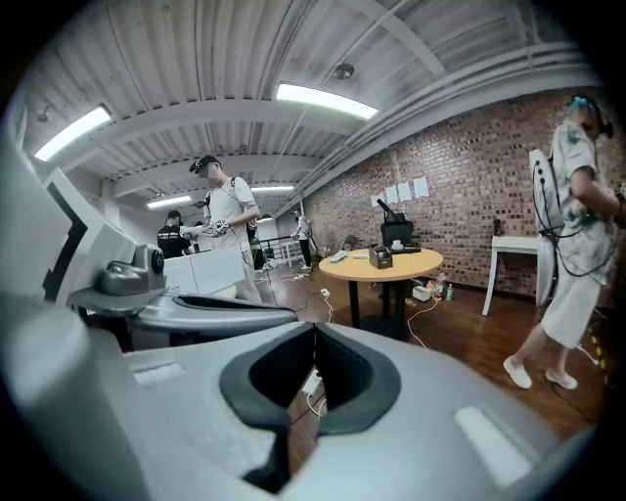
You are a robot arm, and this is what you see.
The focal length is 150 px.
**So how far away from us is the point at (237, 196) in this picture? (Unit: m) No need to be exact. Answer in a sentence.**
The point at (237, 196) is at a depth of 1.07 meters.

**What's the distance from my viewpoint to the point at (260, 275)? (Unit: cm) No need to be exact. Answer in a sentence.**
The point at (260, 275) lies at roughly 401 centimeters from the camera.

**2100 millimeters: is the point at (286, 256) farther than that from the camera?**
yes

